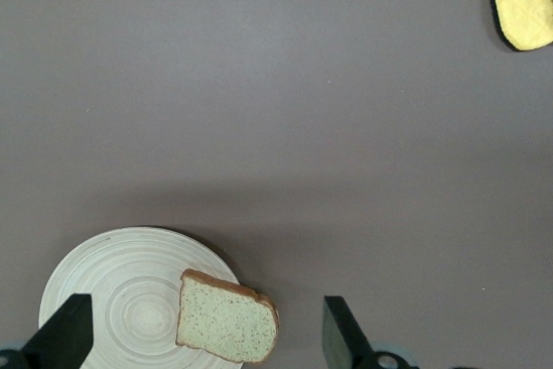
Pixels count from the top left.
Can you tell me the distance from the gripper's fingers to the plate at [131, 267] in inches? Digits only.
17.0
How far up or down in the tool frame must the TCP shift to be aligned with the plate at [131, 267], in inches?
down by 5.3
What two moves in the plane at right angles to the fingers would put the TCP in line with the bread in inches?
right by 0.0 and down by 7.6
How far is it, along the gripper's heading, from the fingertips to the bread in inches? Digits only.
13.8
